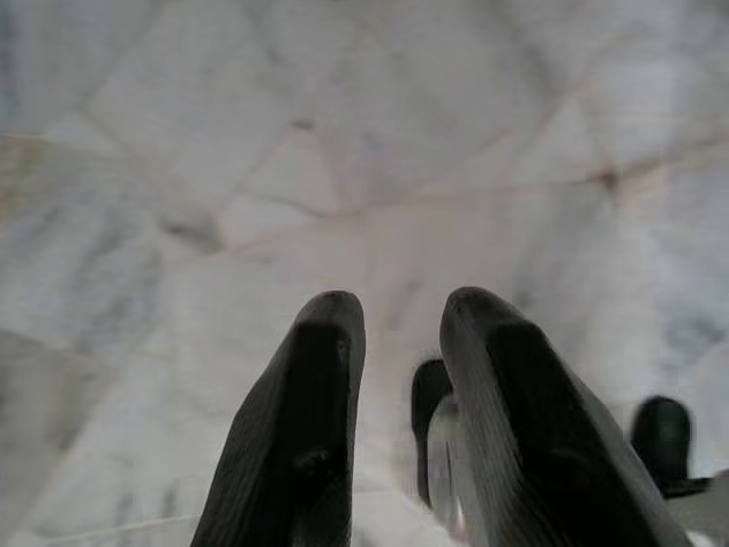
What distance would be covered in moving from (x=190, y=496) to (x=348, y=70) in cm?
74.0

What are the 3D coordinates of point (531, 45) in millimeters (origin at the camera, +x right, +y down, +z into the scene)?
(284, -389, 782)

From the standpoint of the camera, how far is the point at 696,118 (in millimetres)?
748

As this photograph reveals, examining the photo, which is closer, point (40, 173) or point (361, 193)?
point (361, 193)

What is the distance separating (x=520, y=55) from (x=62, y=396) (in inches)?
38.67

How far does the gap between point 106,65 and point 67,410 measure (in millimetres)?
629

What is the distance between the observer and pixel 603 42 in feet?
2.558

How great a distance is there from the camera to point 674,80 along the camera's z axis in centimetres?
76.7

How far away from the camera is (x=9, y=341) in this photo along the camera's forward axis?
0.831 m

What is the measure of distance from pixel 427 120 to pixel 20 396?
0.858 meters

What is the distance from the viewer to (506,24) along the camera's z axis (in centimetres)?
79.2

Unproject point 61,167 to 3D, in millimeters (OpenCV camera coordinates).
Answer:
(-562, -196, 854)

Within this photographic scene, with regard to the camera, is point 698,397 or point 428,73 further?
point 428,73

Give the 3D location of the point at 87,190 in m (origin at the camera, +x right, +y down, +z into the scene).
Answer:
(-0.508, -0.151, 0.844)

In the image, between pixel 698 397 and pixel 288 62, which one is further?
pixel 288 62

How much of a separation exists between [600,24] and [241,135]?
64.9 centimetres

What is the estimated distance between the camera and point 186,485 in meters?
0.707

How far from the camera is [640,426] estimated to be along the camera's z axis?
0.623 meters

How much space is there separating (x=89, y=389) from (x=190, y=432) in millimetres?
218

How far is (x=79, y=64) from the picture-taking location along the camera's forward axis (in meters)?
0.866

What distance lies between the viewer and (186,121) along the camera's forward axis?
0.831 metres
